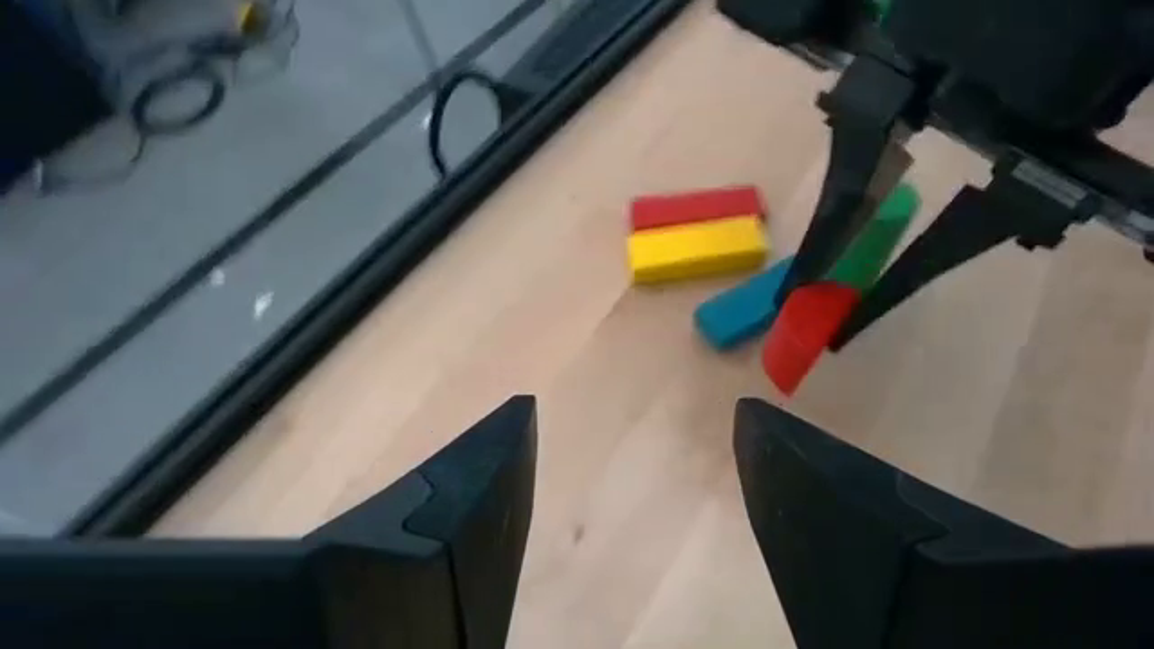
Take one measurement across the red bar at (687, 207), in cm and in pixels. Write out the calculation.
Physical size: about 7.3 cm
Opposite edges: (632, 213), (760, 201)
Size in the image = sqrt((760 - 632)^2 + (213 - 201)^2) = 129 px
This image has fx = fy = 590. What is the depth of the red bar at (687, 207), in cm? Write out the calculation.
Depth = focal length * physical size / size in the image = 590 * 7.3 / 129 = 33.4 cm
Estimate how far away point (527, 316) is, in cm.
32.1
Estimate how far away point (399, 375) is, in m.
0.31
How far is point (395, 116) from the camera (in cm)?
174.1
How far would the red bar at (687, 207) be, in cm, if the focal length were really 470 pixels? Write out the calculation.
Depth = focal length * physical size / size in the image = 470 * 7.3 / 129 = 26.6 cm
